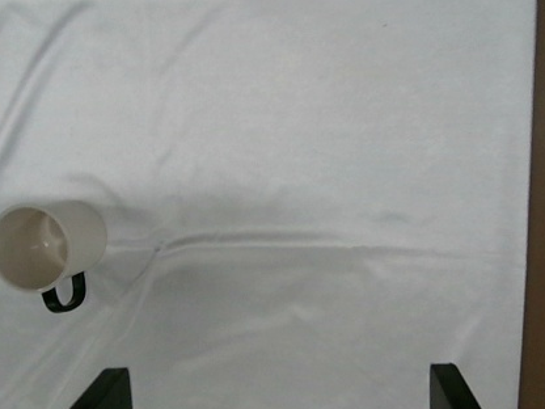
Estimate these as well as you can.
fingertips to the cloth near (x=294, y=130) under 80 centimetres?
yes
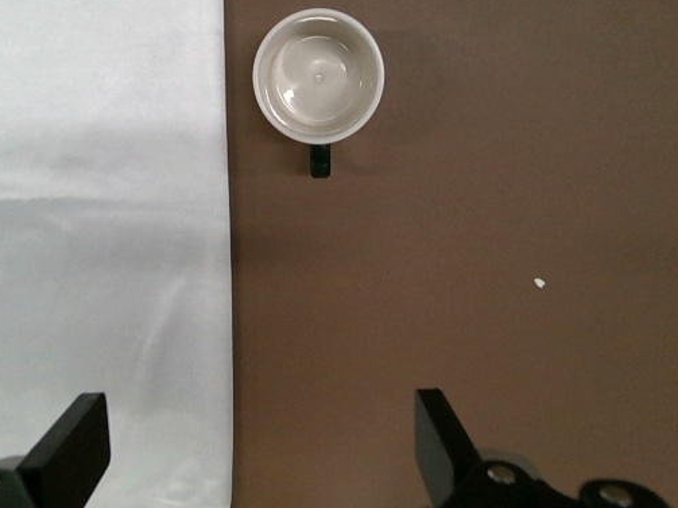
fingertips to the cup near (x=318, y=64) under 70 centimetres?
yes
